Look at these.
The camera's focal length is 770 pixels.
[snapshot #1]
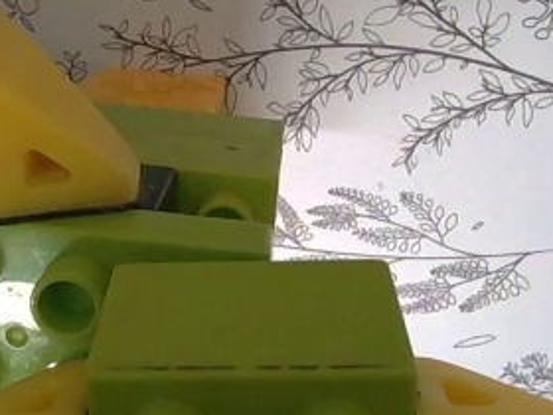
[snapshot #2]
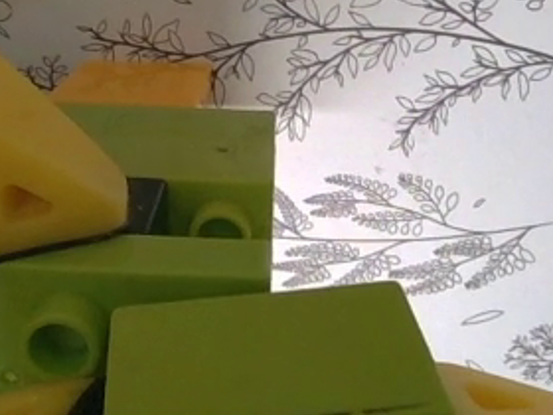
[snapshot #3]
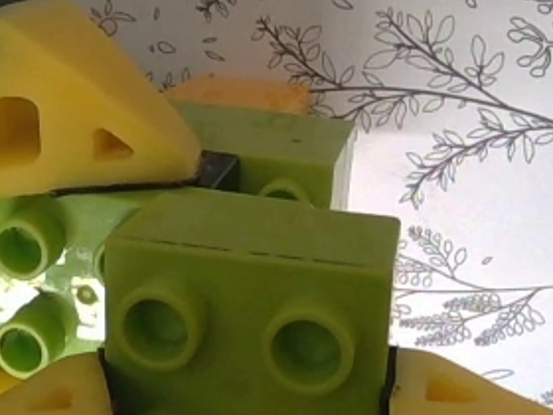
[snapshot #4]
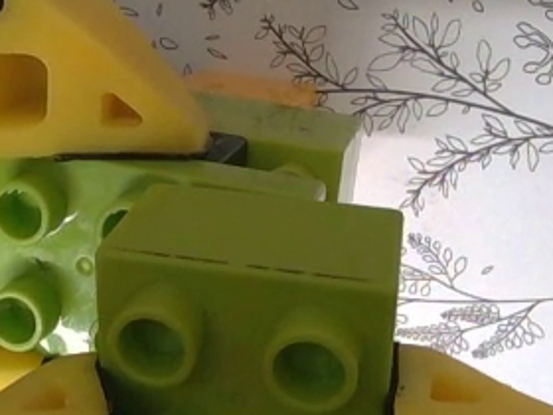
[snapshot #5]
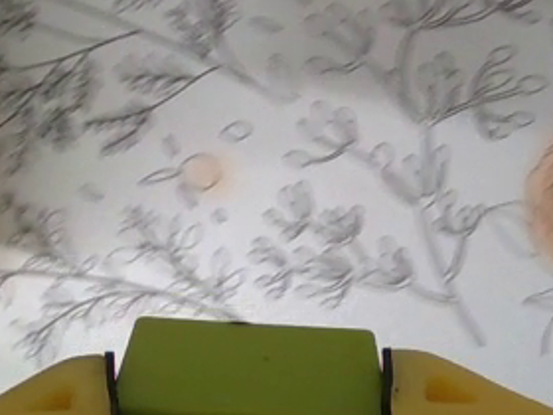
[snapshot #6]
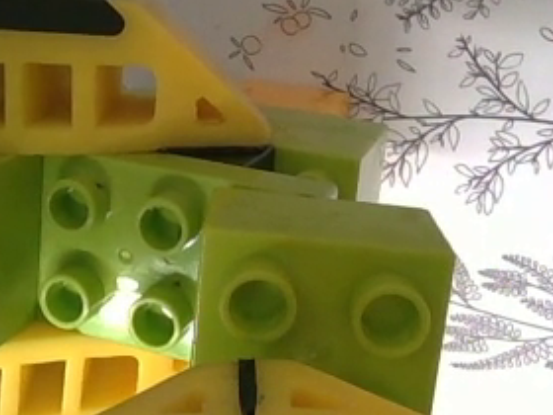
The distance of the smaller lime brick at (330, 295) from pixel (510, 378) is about 14.4cm.
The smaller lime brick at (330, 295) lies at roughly 9.8cm from the camera.
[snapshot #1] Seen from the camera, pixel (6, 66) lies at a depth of 9.5cm.
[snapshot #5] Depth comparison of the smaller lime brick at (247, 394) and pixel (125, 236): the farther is pixel (125, 236).
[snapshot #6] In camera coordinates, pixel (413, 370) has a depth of 10.0cm.
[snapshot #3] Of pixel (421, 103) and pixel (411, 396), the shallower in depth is pixel (411, 396).
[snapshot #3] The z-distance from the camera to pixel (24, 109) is 11.1cm.
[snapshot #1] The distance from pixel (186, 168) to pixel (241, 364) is 5.1cm.
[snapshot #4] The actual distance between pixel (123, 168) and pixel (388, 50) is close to 11.0cm.
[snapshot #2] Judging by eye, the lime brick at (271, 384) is 7.7cm from the camera.
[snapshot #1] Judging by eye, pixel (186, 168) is 12.2cm from the camera.
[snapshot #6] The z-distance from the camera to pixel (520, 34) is 20.1cm.
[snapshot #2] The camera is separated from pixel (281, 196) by 20.0cm.
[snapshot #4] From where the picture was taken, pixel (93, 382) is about 8.6cm away.
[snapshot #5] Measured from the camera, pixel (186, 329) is 10.1cm away.
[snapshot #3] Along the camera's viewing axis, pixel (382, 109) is 20.4cm out.
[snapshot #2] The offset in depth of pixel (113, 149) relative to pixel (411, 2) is -5.3cm.
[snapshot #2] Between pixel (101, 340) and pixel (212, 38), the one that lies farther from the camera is pixel (212, 38).
